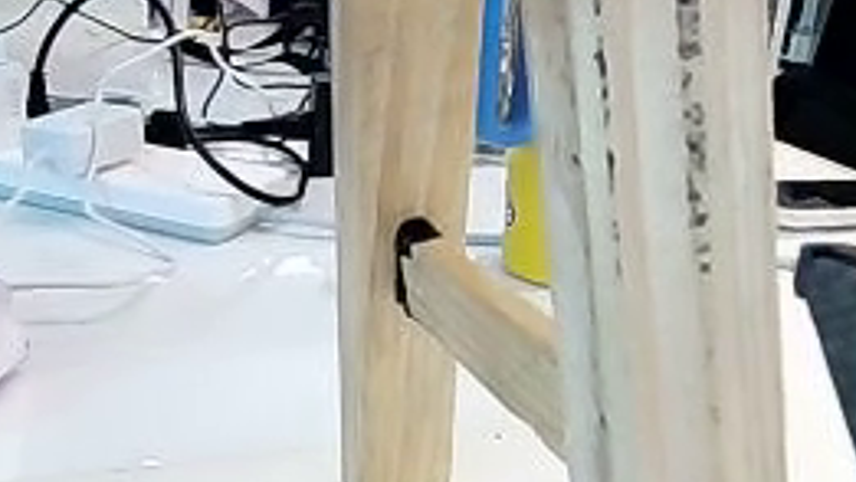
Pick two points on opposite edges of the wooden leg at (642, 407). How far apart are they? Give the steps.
True size ~ 3.4 cm
Opposite edges: (564, 412), (777, 399)
Size in pixels = sqrt((777 - 564)**2 + (412 - 399)**2) = 213 px
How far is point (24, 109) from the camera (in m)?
0.64
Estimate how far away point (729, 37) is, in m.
0.14
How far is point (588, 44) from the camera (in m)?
0.14
